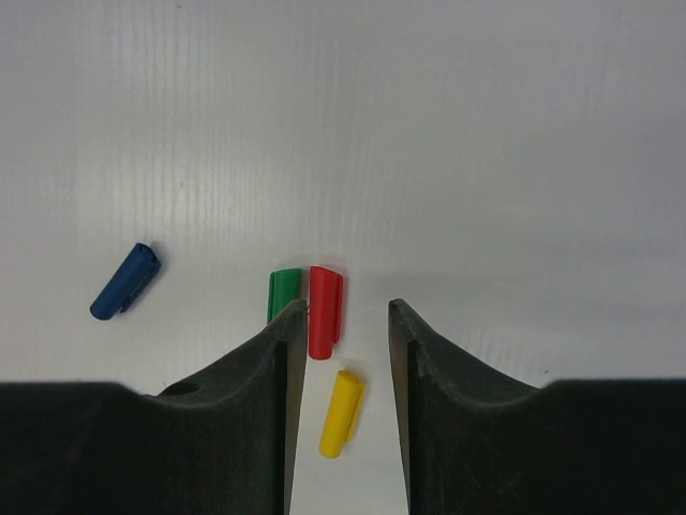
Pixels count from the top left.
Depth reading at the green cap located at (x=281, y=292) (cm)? 18.6 centimetres
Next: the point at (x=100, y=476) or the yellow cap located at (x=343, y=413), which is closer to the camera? The point at (x=100, y=476)
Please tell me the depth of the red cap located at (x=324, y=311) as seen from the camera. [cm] 18.5 centimetres
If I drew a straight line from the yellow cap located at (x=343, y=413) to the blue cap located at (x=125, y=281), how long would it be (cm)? 11.7 centimetres
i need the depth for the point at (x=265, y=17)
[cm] 17.7 centimetres
